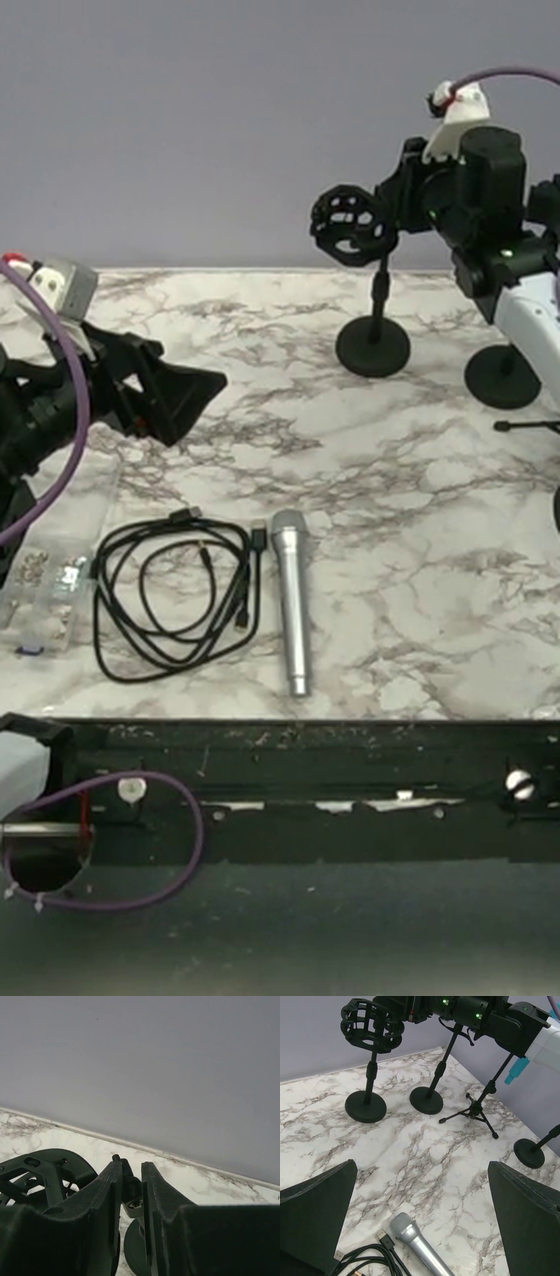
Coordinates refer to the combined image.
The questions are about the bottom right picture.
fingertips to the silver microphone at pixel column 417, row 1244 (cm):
33.6
